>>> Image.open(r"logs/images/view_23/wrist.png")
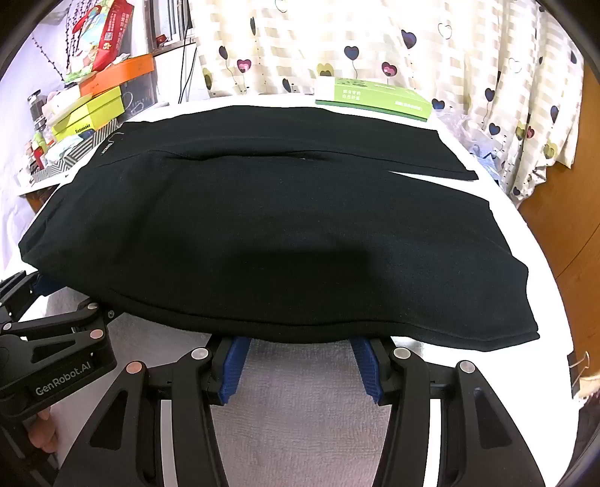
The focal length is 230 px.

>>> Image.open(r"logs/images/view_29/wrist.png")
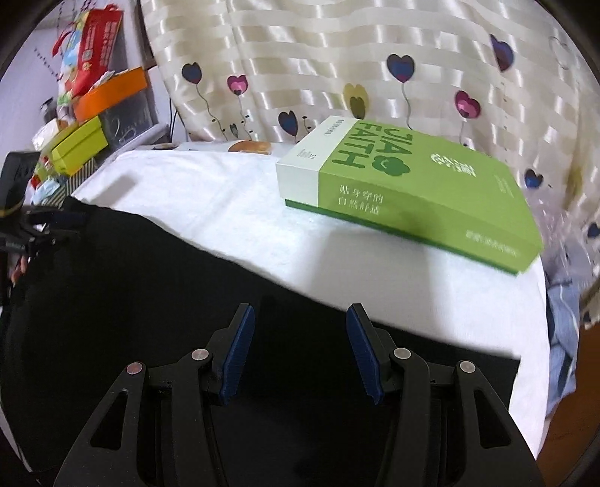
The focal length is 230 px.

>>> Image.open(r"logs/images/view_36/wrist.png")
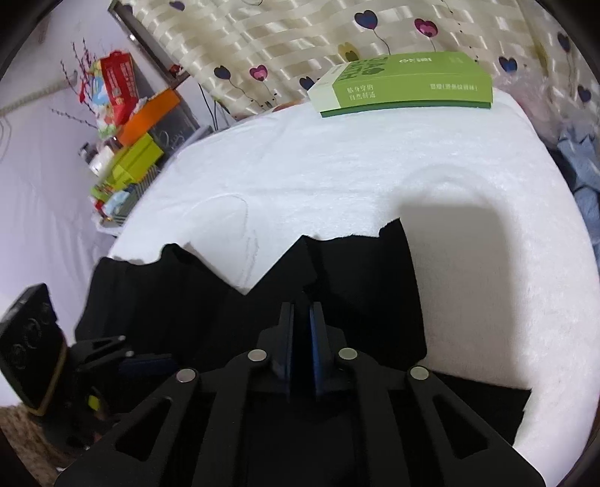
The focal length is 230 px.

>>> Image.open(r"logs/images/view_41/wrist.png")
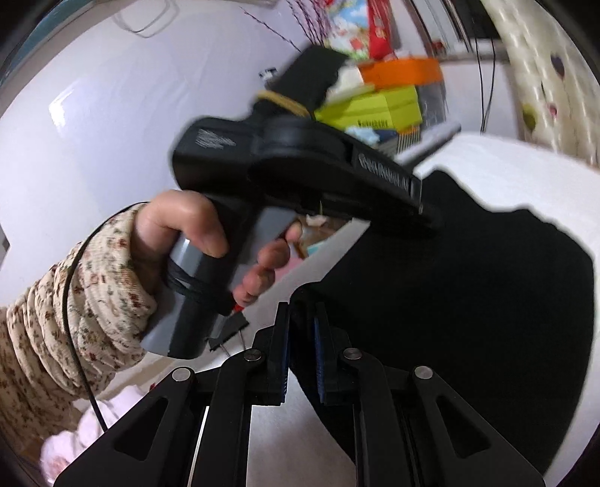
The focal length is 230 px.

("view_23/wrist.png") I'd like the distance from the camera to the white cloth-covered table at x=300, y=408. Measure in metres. It's about 0.090 m away.
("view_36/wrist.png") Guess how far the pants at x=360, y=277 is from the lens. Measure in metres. Close to 0.132 m.
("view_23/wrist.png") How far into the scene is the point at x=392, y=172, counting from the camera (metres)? It's roughly 0.200 m from the lens.
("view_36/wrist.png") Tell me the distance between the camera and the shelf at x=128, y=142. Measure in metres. Estimated at 0.584 m.
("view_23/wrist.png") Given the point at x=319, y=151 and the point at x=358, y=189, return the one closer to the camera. The point at x=358, y=189 is the nearer one.
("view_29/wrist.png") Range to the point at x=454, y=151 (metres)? Looks like 0.183 m.
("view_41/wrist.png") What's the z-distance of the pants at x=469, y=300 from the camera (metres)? Roughly 0.128 m.
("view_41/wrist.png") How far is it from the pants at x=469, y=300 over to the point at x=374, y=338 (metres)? 0.075 m
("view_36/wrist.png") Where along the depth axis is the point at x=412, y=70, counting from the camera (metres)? Roughly 0.180 m from the viewpoint.
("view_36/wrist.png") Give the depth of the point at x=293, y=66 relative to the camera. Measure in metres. Roughly 0.372 m from the viewpoint.
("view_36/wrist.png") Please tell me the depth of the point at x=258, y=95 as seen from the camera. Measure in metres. It's roughly 0.468 m from the lens.
